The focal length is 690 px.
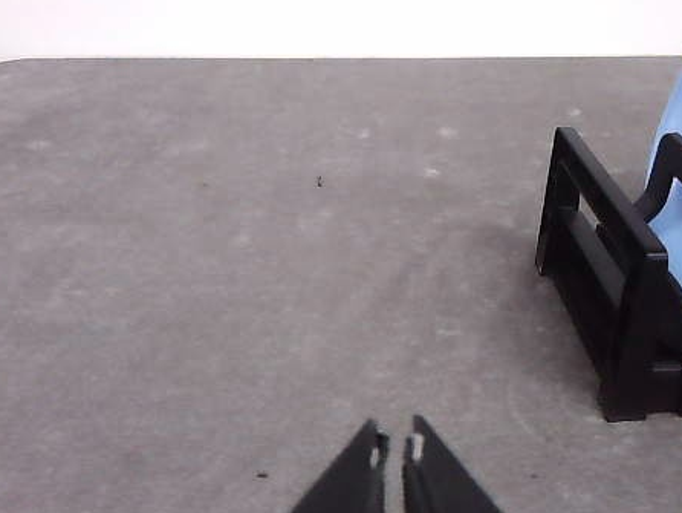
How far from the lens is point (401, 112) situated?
1.882ft

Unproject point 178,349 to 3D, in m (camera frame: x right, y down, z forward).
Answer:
(-0.074, 0.043, 0.322)

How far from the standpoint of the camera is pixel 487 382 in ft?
0.969

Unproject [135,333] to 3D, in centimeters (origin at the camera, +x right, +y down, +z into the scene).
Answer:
(-9.6, 3.6, 33.4)

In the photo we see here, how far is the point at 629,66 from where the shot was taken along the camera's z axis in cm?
66.3

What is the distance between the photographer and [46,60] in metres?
0.716

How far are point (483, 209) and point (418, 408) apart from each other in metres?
0.180

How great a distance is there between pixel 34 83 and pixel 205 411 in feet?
1.570

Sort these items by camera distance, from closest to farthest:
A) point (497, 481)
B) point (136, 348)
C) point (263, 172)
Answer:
1. point (497, 481)
2. point (136, 348)
3. point (263, 172)

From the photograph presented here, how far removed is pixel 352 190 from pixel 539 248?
139 mm

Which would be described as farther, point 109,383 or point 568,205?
point 568,205

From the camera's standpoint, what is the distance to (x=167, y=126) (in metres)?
0.557

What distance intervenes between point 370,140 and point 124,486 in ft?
1.096

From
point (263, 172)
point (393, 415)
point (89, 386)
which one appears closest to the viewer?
point (393, 415)

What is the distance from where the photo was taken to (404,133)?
534 millimetres

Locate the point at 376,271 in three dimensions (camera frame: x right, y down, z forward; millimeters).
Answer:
(19, 8, 372)

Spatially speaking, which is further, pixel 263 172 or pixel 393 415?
pixel 263 172

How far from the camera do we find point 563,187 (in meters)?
0.340

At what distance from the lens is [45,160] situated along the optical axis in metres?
0.506

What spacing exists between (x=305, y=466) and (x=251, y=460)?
0.068 feet

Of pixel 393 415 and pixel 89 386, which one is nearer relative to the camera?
pixel 393 415

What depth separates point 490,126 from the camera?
0.542 metres

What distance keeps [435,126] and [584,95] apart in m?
0.151
